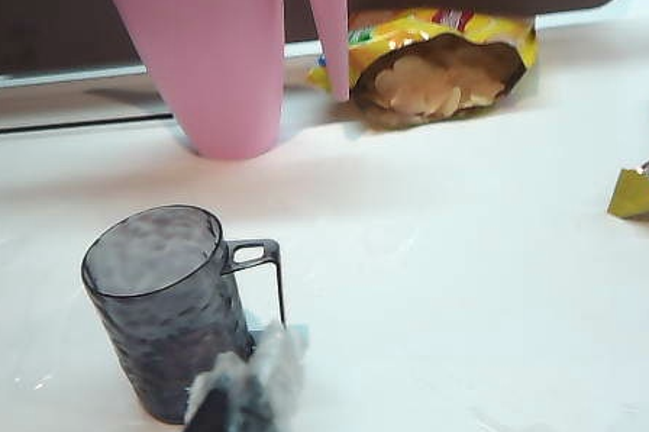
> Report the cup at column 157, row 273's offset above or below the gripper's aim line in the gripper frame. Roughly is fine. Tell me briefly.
Shift 18 centimeters down.
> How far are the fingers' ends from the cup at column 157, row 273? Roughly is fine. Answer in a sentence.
From the fingertips, the distance to the cup at column 157, row 273 comes to 28 centimeters.
